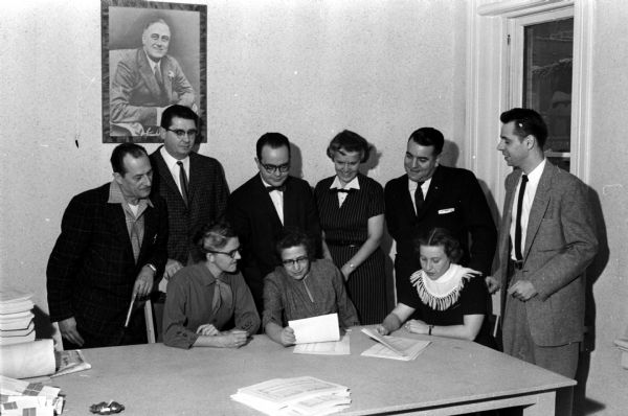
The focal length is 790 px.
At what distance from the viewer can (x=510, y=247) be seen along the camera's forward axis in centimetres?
379

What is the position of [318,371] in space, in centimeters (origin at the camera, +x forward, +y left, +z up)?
(287, -2, -59)

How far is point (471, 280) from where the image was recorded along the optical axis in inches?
138

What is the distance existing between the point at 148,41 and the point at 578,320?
266 cm

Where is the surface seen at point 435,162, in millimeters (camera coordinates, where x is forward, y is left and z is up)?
(4148, -638, 238)

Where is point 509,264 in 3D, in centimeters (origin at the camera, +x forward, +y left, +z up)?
(388, -96, -28)

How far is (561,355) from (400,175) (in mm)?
1830

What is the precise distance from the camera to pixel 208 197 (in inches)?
164

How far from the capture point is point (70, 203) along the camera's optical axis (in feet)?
11.9

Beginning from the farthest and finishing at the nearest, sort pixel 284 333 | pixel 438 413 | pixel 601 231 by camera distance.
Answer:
1. pixel 601 231
2. pixel 284 333
3. pixel 438 413

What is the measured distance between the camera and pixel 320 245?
13.4 feet

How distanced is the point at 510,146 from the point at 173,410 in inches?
80.0

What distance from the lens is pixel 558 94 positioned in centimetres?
456

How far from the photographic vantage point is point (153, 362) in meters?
2.99

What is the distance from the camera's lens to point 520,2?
4.60 metres

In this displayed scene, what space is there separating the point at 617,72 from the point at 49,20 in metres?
2.91

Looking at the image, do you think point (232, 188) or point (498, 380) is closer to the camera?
point (498, 380)

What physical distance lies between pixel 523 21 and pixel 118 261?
2866mm

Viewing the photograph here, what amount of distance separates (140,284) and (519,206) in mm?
1804

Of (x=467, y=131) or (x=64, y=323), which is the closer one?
(x=64, y=323)

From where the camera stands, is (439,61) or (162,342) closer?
(162,342)

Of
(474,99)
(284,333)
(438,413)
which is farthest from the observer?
(474,99)

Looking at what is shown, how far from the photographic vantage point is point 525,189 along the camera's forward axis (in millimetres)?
3729
